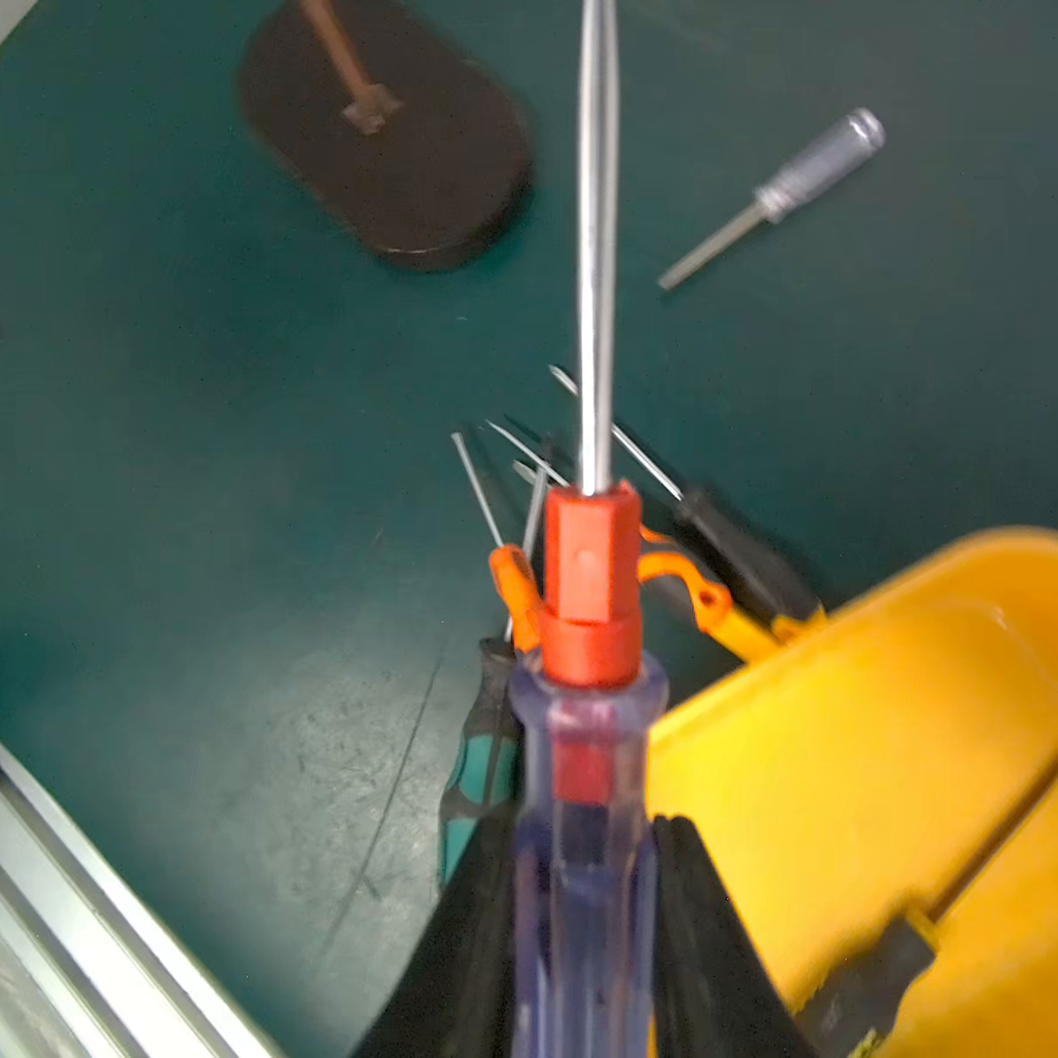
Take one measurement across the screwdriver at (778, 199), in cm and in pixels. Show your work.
Real size ≈ 15.7 cm
Edge pixels: (668, 290), (877, 120)
Size in pixels = √((877 − 668)² + (290 − 120)²) = 269 px
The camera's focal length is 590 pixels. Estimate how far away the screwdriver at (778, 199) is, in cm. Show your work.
Depth = focal length × real size / size in pixels = 590 × 15.7 / 269 = 34.4 cm
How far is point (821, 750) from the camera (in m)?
0.277
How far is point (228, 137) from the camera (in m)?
0.420
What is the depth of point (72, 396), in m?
0.384
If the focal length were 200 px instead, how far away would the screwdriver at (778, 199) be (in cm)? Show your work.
Depth = focal length × real size / size in pixels = 200 × 15.7 / 269 = 11.7 cm
